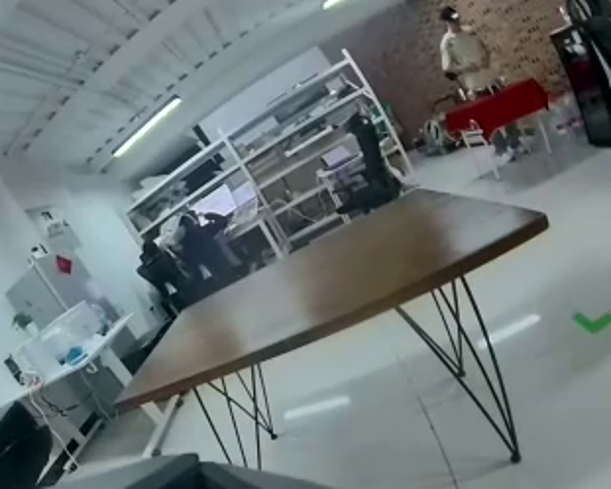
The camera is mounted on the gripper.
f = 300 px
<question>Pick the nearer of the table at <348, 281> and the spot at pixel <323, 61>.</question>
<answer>That would be the table at <348, 281>.</answer>
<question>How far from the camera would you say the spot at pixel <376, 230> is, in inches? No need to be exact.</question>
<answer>Estimated at 33 inches.</answer>
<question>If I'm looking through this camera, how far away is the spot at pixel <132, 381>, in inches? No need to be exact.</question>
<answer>Depth: 24 inches.</answer>
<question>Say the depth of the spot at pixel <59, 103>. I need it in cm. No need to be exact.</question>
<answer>220 centimetres.</answer>
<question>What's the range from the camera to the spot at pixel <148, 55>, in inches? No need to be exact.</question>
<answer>Roughly 105 inches.</answer>
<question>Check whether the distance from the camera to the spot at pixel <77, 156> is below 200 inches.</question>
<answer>Yes</answer>
